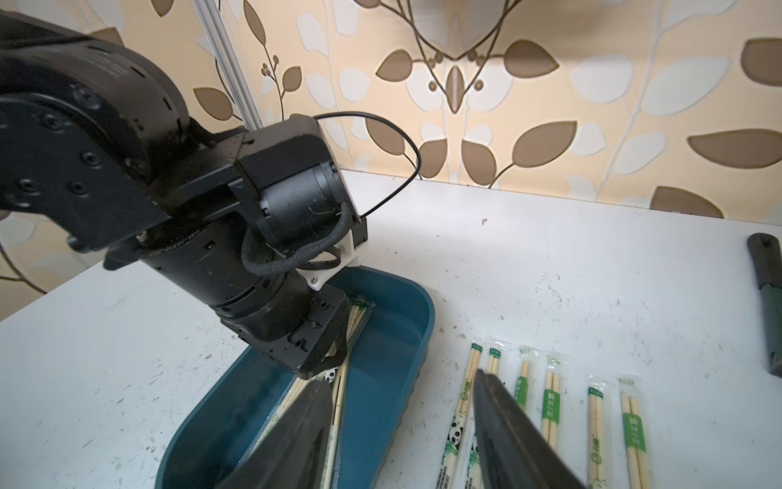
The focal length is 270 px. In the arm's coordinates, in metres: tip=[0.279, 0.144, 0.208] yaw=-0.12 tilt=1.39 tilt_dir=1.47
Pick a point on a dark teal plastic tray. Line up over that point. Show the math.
Dark teal plastic tray: at (213, 439)
Where the gripper would land: below the picture
Gap right in the picture: about -0.195 m
Gap up in the picture: about 0.051 m
Picture right, in the arm's axes = (cos(yaw), sin(yaw)) = (cos(-0.12), sin(-0.12)) = (0.993, -0.120)
Picture up, in the arm's axes = (-sin(yaw), cos(yaw)) = (0.120, 0.993)
Move = gap right * picture right + gap up * picture up = -0.195 * (0.993, -0.120) + 0.051 * (0.120, 0.993) = (-0.188, 0.074) m
Goal = tip + move = (0.279, 0.144) + (-0.188, 0.074) = (0.091, 0.218) m
Length of the move = sqrt((-0.188)^2 + 0.074^2) = 0.202 m
Lined up before moving (within 0.02 m)? 0.202 >= 0.02, so no
